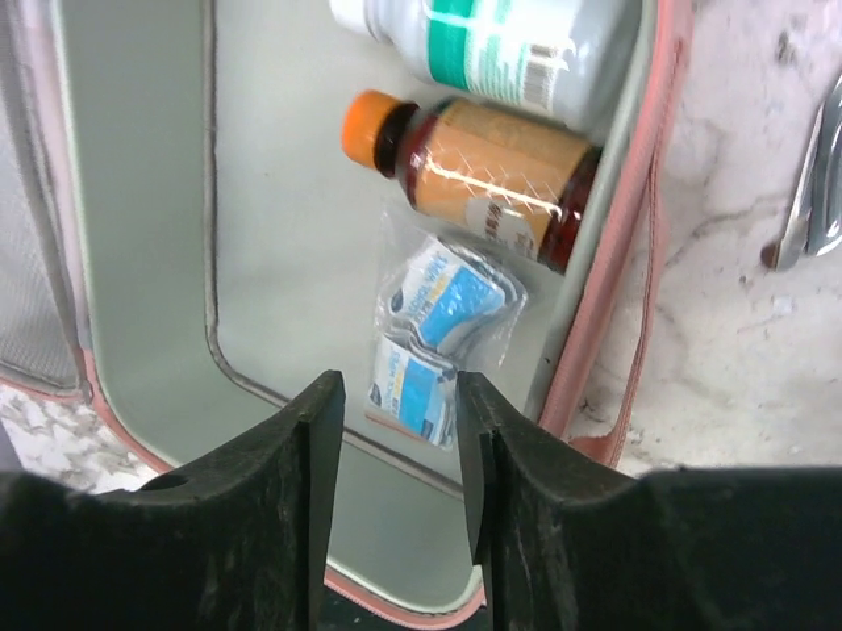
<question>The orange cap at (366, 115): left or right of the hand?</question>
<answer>Left</answer>
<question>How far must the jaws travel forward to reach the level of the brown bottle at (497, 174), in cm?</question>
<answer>Around 5.9 cm</answer>
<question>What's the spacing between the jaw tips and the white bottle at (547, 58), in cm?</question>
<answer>Around 10.1 cm</answer>
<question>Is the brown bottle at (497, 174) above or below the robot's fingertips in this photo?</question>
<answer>Above</answer>
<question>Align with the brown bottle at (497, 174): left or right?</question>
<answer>Right</answer>
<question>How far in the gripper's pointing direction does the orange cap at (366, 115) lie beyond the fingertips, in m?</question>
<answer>Around 0.098 m</answer>
